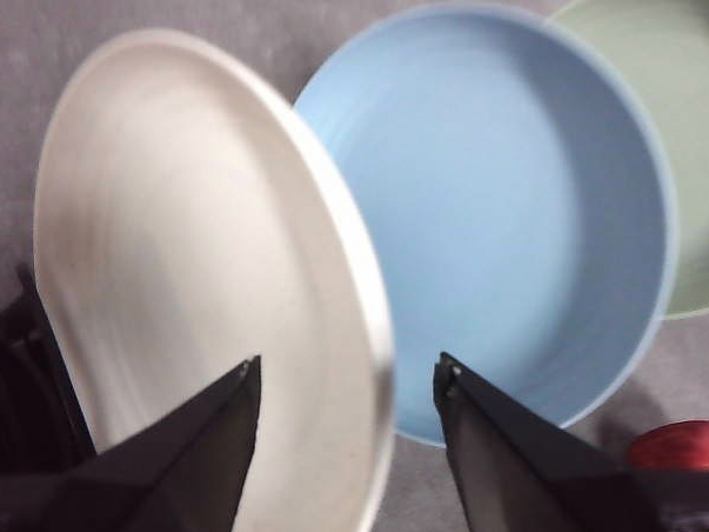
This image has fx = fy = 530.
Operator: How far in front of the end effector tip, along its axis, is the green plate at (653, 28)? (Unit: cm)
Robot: 23.4 cm.
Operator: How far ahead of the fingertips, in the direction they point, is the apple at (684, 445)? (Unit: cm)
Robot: 14.4 cm.
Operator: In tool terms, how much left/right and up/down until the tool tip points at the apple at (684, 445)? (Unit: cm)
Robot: 19.8 cm right, 13.9 cm down.
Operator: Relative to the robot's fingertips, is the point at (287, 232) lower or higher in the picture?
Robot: Higher.
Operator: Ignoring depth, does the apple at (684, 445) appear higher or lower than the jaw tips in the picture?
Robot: Lower.
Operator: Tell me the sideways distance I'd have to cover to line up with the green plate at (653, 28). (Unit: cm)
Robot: 18.1 cm right.
